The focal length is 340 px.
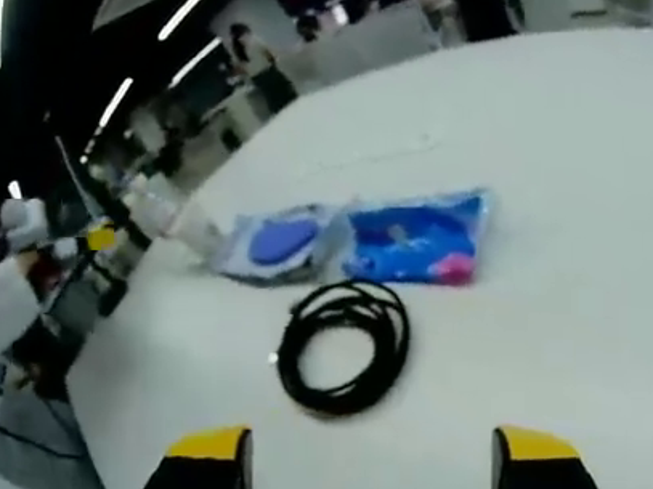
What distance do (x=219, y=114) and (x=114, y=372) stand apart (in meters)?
4.87

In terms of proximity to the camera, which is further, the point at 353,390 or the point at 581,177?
the point at 581,177

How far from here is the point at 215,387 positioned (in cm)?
30.5

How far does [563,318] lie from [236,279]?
1.225 ft

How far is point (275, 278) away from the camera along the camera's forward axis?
38.3cm

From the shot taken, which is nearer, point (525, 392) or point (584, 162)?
point (525, 392)

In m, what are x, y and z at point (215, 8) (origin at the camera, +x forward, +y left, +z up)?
(3.965, 1.726, 3.519)

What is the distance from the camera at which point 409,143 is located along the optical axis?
18.23 inches

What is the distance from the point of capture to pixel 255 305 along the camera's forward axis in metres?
0.37

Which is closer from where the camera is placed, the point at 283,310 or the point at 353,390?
the point at 353,390

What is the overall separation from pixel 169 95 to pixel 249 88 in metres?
1.67

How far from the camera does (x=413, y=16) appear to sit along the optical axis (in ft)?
2.97

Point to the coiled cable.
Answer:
[345,343]

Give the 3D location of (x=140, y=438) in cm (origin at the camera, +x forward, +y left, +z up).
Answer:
(30.7, 22.7, -21.7)

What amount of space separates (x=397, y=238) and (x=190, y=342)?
279mm

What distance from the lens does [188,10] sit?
3846mm

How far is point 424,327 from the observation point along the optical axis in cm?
23.5

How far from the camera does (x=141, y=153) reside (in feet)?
15.75
